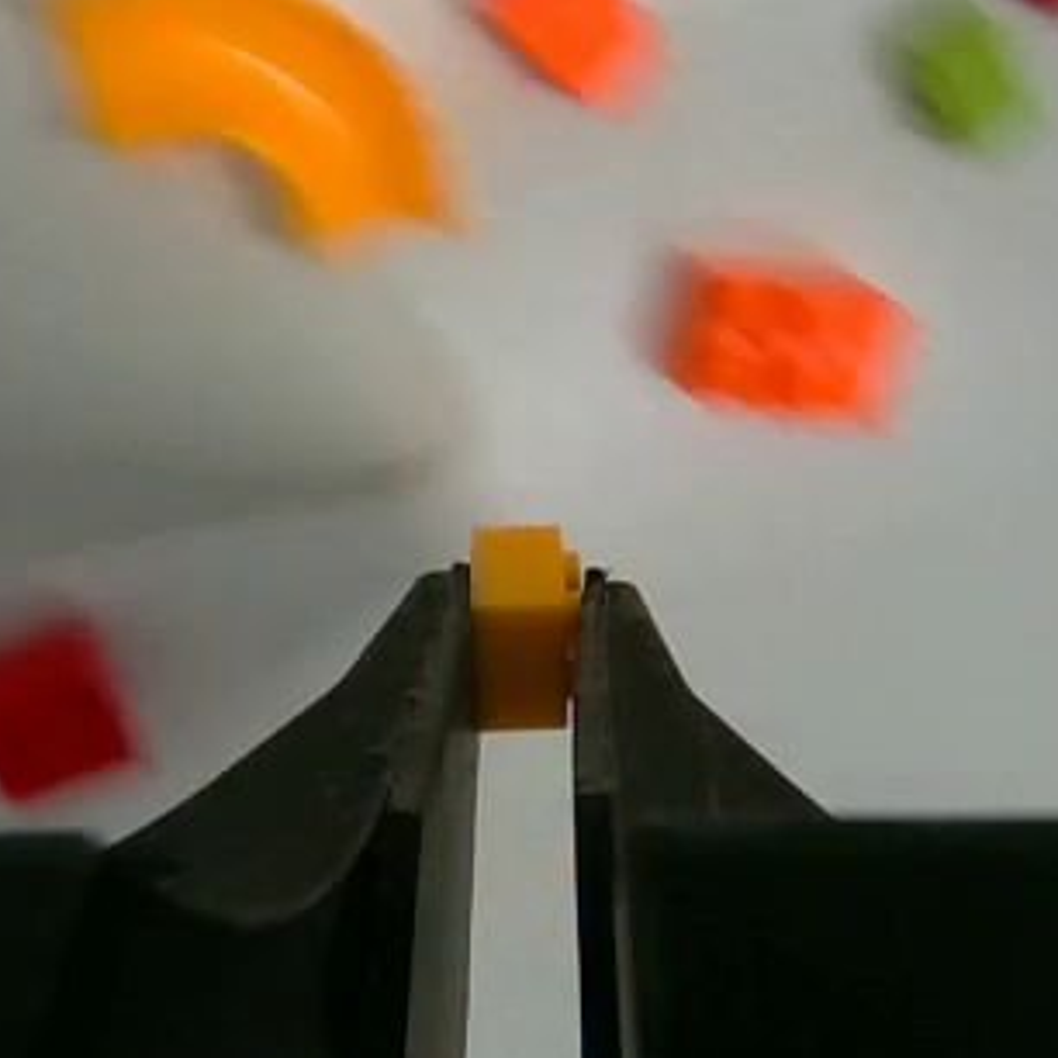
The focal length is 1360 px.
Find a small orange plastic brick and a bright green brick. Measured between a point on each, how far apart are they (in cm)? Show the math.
Small orange plastic brick: pixel (523, 568), depth ≈ 14.2 cm
Bright green brick: pixel (962, 74), depth ≈ 16.0 cm
Gap across the image ≈ 7.6 cm
Depth gap = 16.0 - 14.2 = 1.8 cm
Distance = √(gap across the image² + depth gap²) = √(7.6² + 1.8²) = 7.8 cm
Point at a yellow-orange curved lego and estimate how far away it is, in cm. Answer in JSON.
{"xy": [191, 50], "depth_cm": 12.7}
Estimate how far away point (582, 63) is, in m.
0.141
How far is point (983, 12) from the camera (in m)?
0.161
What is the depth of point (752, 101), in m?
0.157
